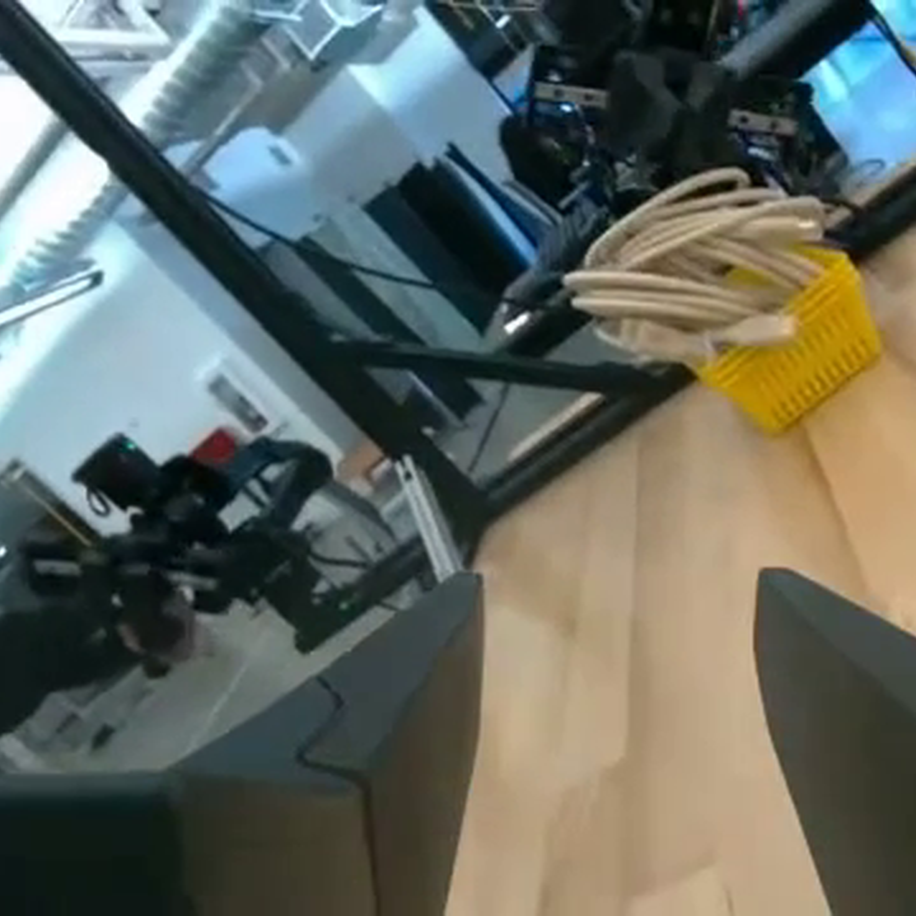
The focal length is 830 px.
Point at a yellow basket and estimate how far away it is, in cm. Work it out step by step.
Pixel: (777, 380)
Edge pixels: (744, 411), (859, 285)
Apparent size = sqrt((859 - 744)^2 + (411 - 285)^2) = 171 px
Physical size ≈ 10.4 cm
Depth = focal length * physical size / apparent size = 830 * 10.4 / 171 = 50.5 cm
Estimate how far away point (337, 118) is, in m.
5.588
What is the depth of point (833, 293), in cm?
50.6
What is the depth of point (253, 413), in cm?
502.1
